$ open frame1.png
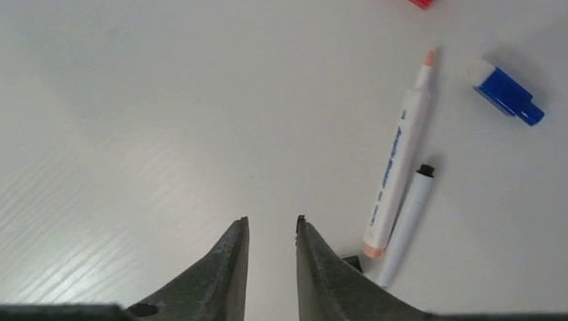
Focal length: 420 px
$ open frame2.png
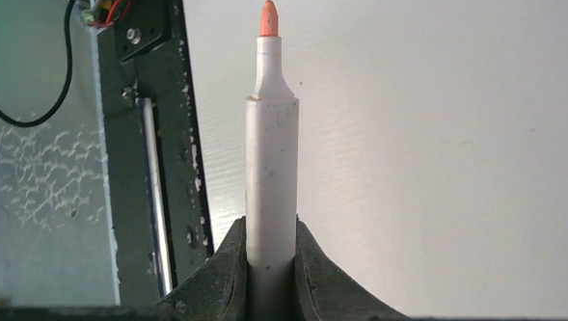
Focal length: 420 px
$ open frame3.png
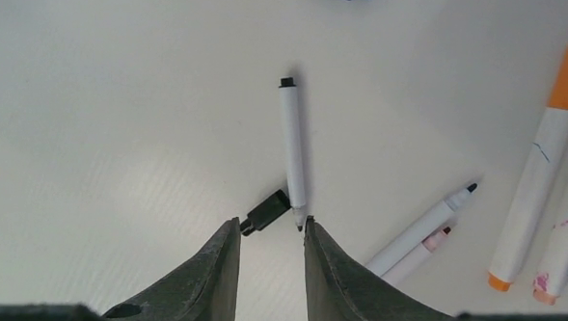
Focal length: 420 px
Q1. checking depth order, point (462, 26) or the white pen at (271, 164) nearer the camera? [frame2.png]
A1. The white pen at (271, 164) is closer to the camera.

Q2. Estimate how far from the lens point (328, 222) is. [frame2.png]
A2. Point (328, 222) sits about 10.8 inches away.

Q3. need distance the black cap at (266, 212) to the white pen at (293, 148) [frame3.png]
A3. About 1.6 inches apart.

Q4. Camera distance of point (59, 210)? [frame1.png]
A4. The camera is 10.8 inches from point (59, 210).

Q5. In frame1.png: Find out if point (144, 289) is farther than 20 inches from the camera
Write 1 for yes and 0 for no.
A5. 0

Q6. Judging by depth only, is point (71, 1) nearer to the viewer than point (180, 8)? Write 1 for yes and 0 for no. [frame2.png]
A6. 0

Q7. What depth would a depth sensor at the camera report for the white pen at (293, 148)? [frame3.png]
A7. The depth is 9.1 inches.

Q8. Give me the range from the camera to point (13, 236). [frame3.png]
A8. 12.4 inches from the camera.

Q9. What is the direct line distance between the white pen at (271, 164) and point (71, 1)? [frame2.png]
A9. About 18.2 inches apart.

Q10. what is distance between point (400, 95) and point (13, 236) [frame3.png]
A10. Estimated: 11.9 inches.

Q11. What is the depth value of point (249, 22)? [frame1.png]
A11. The camera is 9.2 inches from point (249, 22).

